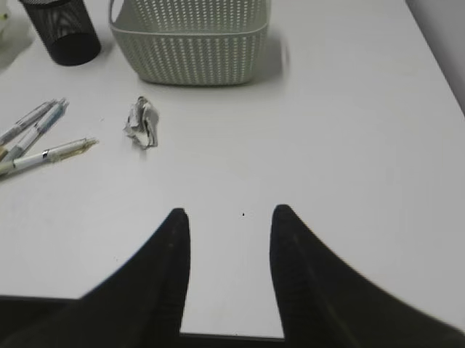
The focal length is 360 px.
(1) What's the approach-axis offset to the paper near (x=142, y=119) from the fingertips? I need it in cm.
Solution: approx. 32.3 centimeters
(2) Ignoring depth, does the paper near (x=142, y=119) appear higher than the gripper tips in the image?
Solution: yes
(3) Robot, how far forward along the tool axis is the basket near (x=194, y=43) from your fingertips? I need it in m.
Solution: approx. 0.351 meters
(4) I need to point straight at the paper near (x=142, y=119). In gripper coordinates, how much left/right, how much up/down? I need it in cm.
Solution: left 10.2 centimeters, down 6.2 centimeters
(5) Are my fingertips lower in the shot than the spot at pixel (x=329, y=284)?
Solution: no
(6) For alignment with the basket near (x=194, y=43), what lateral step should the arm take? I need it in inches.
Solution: left 1.5 inches
